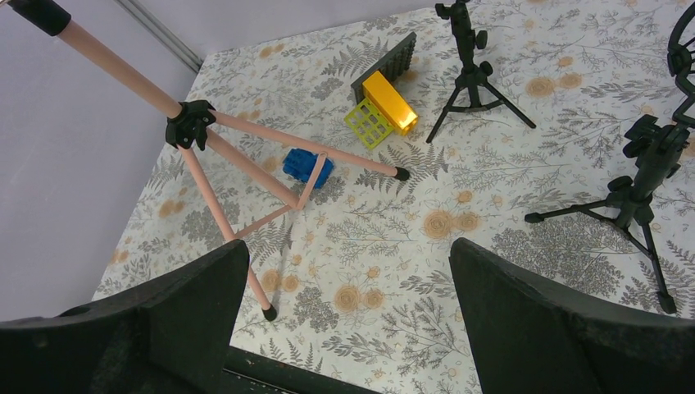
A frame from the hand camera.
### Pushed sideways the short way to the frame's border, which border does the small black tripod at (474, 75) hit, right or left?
right

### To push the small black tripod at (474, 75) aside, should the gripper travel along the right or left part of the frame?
right

